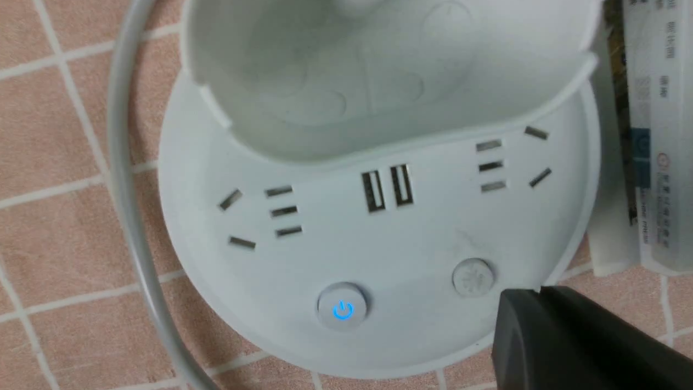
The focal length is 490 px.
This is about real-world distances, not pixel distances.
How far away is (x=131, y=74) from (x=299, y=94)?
6.2 centimetres

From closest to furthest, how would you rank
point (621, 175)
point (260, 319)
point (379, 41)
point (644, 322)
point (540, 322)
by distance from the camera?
point (540, 322) → point (379, 41) → point (260, 319) → point (621, 175) → point (644, 322)

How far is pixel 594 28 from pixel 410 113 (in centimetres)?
5.9

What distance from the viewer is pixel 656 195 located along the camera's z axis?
15.8 centimetres

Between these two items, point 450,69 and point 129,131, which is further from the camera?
point 129,131

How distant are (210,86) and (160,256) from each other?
0.360 ft

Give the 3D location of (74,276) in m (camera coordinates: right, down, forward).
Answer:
(-0.098, 0.029, 0.179)

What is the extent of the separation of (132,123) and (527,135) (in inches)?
5.00

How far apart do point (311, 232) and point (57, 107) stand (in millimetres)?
93

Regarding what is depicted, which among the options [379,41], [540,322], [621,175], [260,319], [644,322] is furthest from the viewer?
[644,322]

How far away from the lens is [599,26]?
163 millimetres

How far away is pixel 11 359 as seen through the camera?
0.18 m

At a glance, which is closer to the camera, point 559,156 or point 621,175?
point 559,156

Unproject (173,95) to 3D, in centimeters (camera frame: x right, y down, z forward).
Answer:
(-4.8, -2.8, 13.9)

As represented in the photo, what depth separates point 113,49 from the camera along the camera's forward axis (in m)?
0.16

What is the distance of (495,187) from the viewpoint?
0.498 feet

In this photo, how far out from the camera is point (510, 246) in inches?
6.21

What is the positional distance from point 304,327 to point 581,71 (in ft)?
0.36

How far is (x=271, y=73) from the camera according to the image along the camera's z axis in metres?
0.14

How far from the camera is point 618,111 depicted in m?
0.17

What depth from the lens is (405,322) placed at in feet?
0.53

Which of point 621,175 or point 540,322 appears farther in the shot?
point 621,175

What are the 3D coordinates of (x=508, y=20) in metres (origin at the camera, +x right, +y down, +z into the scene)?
(0.038, -0.041, 0.117)
